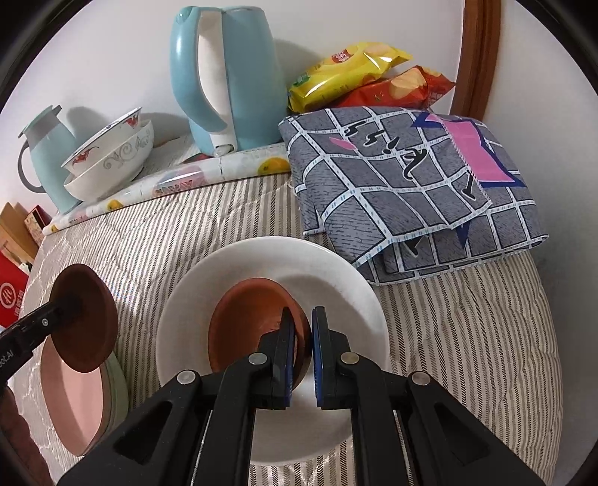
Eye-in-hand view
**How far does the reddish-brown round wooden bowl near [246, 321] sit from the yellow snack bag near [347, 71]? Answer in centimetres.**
approx. 30.4 cm

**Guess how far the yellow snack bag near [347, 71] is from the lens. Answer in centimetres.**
approx. 22.3 cm

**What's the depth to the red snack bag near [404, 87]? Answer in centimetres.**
approx. 18.2 cm

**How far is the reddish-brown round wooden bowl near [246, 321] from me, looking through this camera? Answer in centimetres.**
approx. 12.6 cm

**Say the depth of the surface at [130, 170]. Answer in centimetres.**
approx. 25.9 cm

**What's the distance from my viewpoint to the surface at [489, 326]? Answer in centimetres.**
approx. 14.2 cm

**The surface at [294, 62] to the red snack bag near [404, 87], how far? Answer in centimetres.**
approx. 21.4 cm

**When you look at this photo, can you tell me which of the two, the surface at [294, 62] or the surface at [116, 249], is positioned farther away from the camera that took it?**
the surface at [294, 62]

